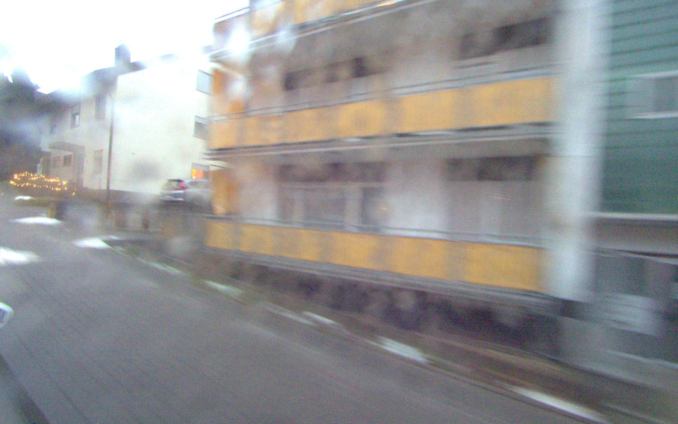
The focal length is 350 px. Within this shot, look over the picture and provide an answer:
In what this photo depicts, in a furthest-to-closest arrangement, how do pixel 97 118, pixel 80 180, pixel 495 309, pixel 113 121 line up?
pixel 80 180
pixel 97 118
pixel 113 121
pixel 495 309

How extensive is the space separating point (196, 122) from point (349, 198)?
50.9 feet

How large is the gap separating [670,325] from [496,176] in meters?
4.19

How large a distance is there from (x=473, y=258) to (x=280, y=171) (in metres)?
6.57

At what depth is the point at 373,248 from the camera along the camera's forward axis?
24.6 ft

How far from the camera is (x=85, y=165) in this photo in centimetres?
1984

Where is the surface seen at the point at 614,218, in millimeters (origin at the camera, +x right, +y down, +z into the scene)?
(5080, -56, 6455)

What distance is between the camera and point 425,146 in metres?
7.26

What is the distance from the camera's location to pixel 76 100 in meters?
20.9

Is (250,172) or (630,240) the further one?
(250,172)

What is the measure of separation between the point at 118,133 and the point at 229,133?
1172 centimetres

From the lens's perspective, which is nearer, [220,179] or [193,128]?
[220,179]

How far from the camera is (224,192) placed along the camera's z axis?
10855 millimetres

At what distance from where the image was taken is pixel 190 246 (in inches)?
397

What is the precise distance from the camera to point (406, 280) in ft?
23.5

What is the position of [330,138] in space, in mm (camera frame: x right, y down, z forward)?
(-238, -1849, 8102)

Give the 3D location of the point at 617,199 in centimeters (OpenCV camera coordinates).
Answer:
(530, -41, 666)

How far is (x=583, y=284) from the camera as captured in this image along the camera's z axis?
6866 millimetres

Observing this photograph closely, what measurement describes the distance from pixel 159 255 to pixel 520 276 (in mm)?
7140

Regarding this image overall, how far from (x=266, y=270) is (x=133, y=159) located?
12.4 metres

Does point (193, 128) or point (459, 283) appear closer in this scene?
point (459, 283)

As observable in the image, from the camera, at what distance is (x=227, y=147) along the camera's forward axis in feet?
32.4

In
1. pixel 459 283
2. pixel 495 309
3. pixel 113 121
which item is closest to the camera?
pixel 459 283
